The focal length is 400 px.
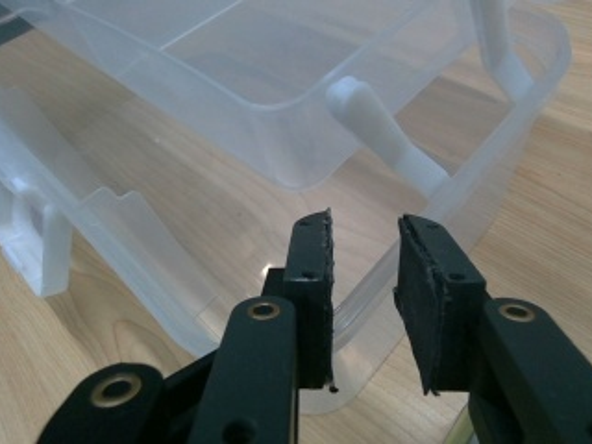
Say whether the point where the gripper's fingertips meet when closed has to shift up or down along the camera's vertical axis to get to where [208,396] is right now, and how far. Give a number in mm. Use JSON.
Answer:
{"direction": "down", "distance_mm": 16}

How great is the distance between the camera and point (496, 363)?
2.41 inches

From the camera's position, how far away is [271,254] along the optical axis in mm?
240

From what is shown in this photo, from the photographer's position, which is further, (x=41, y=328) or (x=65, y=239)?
(x=41, y=328)

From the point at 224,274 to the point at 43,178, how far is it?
10.5 centimetres

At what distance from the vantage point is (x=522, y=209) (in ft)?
0.736

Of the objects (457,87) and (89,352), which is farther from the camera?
(457,87)

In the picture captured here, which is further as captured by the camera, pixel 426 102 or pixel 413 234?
pixel 426 102

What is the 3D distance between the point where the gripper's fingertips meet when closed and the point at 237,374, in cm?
6.2

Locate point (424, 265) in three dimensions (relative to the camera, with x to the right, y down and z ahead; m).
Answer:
(0.027, 0.009, 0.081)

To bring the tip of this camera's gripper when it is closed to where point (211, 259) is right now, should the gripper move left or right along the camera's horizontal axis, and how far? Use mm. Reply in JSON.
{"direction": "left", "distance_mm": 68}

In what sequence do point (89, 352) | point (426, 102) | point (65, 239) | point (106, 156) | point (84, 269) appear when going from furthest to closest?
1. point (106, 156)
2. point (426, 102)
3. point (84, 269)
4. point (89, 352)
5. point (65, 239)

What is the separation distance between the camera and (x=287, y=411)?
0.164ft

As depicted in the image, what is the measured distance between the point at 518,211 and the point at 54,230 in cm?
23.4

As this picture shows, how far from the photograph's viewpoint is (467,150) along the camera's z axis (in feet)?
0.848

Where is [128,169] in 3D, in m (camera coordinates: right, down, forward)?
(-0.123, -0.039, 0.310)

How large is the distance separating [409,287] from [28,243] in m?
0.175

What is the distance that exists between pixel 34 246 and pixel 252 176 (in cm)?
13.4

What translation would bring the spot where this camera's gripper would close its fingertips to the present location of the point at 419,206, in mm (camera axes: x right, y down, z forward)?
(57, -16, 129)

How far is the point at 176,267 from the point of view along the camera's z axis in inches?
9.77

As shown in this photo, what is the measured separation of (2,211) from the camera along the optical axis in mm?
202

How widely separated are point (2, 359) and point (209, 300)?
0.116 m

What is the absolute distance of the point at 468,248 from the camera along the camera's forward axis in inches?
8.42

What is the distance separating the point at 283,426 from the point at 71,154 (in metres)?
0.343

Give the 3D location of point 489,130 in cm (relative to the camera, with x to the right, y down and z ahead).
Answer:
(13.3, -6.3, 26.6)

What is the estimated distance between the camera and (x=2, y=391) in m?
0.222

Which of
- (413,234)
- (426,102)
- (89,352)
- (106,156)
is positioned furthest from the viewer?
(106,156)
